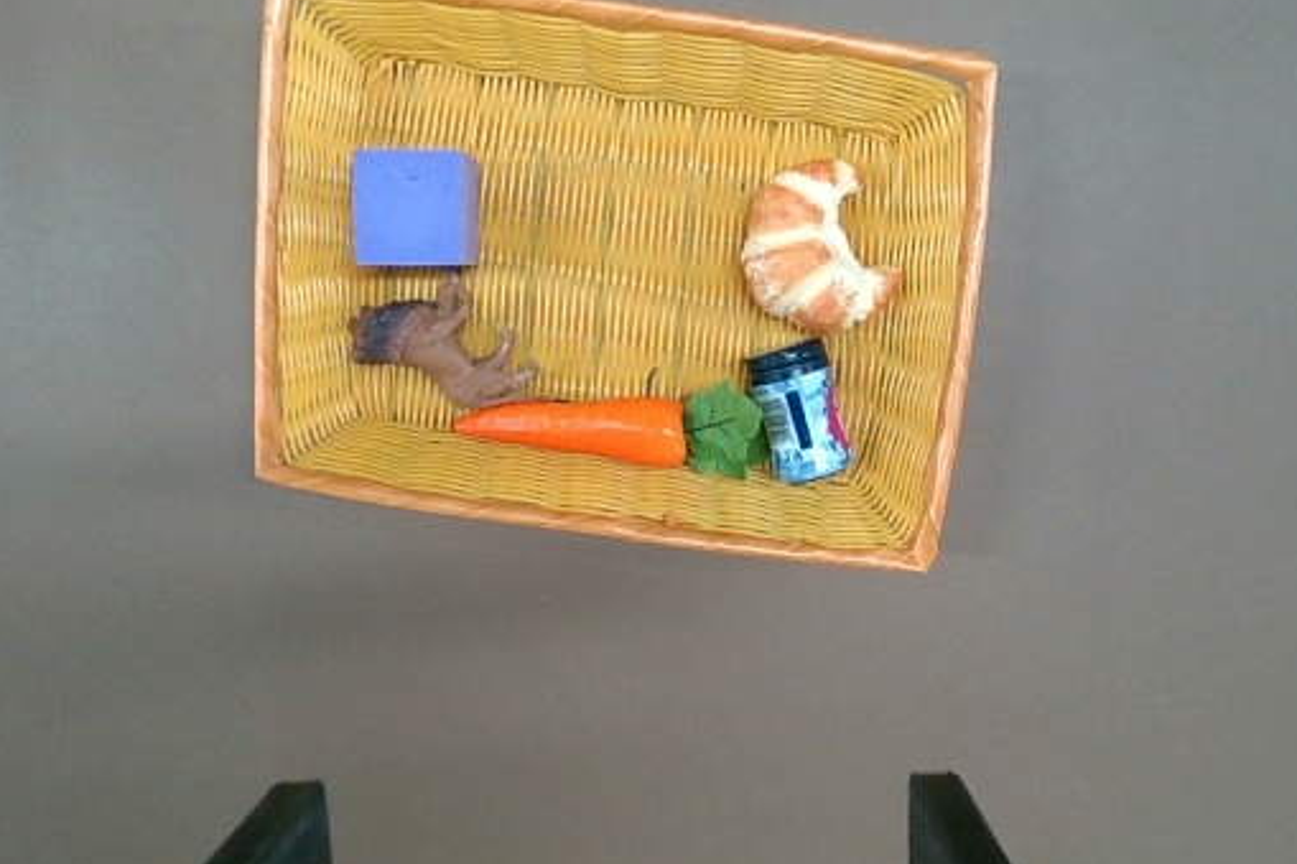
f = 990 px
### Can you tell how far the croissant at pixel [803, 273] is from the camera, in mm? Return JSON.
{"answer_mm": 556}

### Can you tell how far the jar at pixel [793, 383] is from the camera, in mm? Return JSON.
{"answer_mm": 565}

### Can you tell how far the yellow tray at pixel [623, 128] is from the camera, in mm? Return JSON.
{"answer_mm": 586}

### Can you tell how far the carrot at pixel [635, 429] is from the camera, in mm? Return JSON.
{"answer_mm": 583}

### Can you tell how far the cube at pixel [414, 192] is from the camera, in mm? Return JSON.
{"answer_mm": 536}

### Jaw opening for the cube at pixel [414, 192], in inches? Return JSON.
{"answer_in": 2.6}

